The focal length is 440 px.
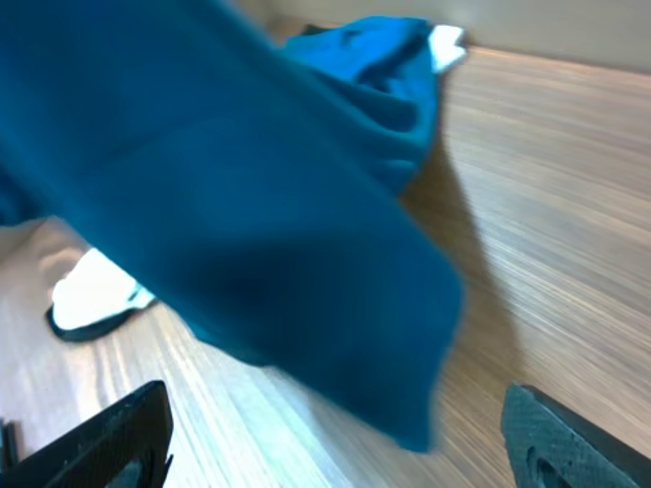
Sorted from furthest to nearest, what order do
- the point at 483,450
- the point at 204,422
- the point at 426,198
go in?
the point at 426,198, the point at 204,422, the point at 483,450

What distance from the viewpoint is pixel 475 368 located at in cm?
33.2

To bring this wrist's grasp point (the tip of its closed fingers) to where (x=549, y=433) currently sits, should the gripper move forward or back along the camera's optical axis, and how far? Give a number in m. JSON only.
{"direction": "back", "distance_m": 0.021}

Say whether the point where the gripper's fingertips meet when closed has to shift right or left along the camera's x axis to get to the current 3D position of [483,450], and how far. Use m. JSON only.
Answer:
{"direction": "right", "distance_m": 0.105}

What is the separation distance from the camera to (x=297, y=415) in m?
0.377

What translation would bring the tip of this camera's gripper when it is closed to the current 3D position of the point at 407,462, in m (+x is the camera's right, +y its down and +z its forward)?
(0.055, 0.125, 0.221)

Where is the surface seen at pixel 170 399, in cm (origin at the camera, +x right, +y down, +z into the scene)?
(-15.7, 15.7, 45.3)

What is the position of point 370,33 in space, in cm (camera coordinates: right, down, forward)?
(6.3, -29.1, 60.1)

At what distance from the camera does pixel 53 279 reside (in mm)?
697

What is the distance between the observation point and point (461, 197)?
1.408 ft

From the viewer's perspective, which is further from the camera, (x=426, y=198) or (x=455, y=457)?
(x=426, y=198)

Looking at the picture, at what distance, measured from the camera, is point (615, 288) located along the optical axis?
1.041 feet

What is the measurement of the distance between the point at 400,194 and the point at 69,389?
0.448 metres

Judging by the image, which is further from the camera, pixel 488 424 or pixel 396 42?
pixel 396 42

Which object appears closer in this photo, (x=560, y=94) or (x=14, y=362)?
(x=560, y=94)

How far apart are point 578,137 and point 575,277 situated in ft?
0.503

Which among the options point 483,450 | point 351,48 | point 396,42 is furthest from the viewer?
point 351,48

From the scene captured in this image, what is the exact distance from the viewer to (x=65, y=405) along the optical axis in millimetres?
519

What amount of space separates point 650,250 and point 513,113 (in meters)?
0.207

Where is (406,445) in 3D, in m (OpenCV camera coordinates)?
(0.060, 0.148, 0.320)

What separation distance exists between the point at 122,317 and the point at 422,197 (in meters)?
0.395

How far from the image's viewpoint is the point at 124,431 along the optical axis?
7.5 cm

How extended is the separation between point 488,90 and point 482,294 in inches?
10.51

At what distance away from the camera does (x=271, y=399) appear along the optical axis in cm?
39.8

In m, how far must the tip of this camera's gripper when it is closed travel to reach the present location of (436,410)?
0.262

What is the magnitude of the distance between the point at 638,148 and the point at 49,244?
85.2cm

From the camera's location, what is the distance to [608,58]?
0.431 meters
